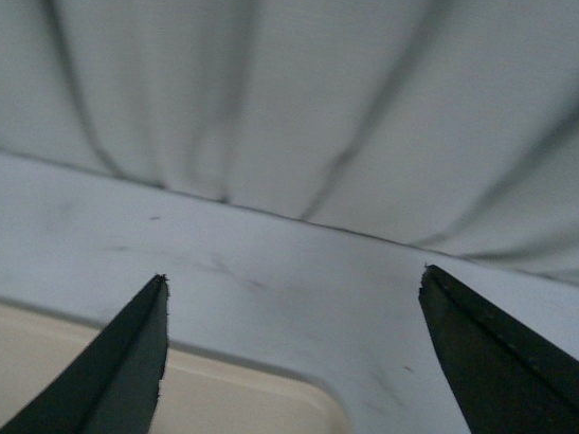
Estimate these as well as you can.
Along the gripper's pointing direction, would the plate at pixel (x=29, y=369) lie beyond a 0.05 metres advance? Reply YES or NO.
YES
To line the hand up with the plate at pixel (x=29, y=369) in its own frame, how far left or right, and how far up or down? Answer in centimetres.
left 15, down 18
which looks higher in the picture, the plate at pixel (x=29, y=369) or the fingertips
the fingertips
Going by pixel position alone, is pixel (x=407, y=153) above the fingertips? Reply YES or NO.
YES
